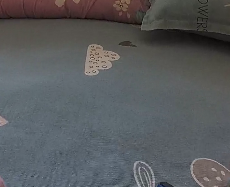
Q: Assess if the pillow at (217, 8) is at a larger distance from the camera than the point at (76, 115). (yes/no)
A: yes
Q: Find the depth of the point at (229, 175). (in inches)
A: 11.2 inches
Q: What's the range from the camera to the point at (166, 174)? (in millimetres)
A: 278 millimetres
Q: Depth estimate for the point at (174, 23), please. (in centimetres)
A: 57.6 centimetres
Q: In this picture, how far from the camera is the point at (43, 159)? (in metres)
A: 0.276 metres
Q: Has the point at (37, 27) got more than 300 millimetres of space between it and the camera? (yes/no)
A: yes
